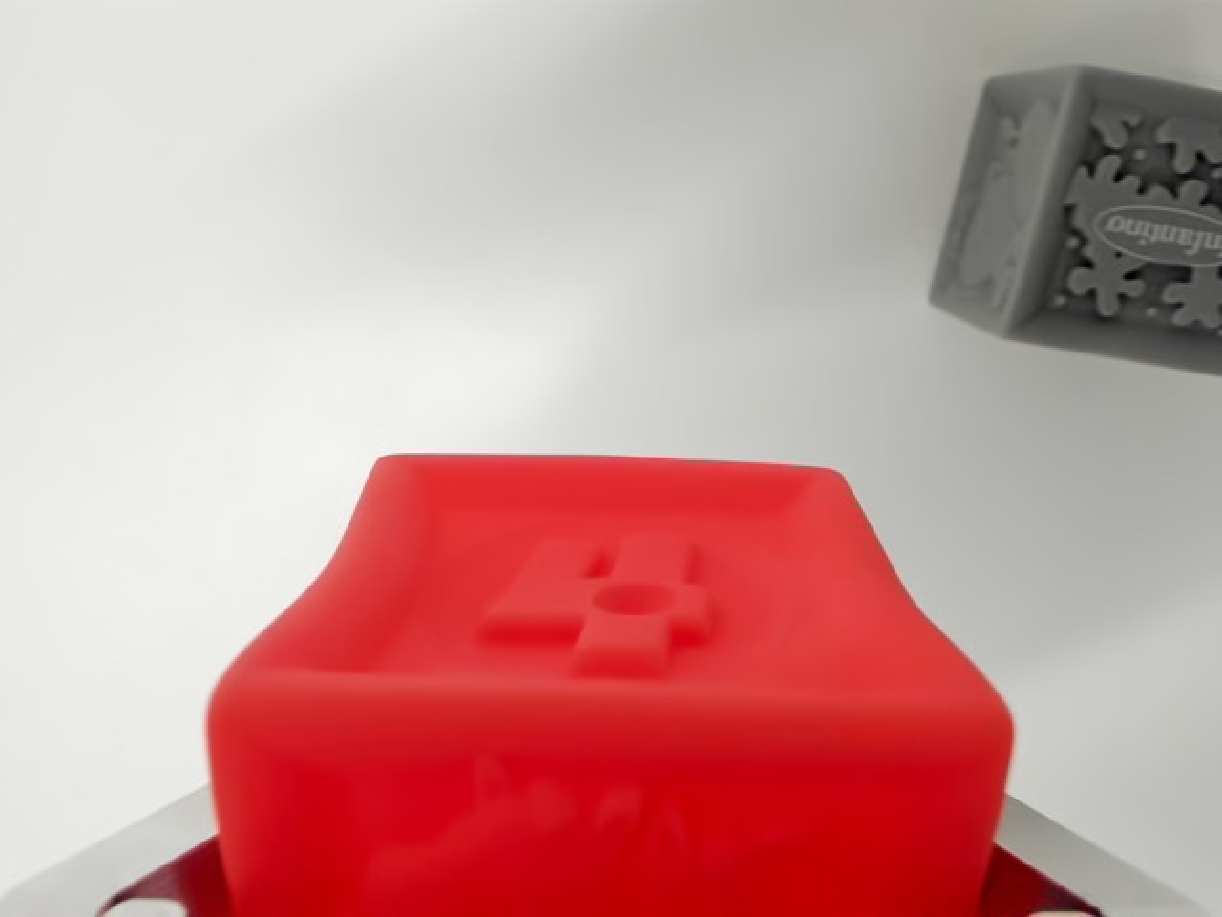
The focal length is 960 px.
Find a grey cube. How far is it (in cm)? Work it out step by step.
Position in the image: (1083, 234)
Endpoints: (1073, 346), (1121, 73)
Size in pixels = sqrt((1121 - 1073)**2 + (346 - 73)**2) = 277 px
Physical size ~ 5.3 cm
Distance = focal length * physical size / size in pixels = 960 * 5.3 / 277 = 18.4 cm
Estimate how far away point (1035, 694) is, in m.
0.284
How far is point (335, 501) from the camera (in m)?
0.268
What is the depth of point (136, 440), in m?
0.263
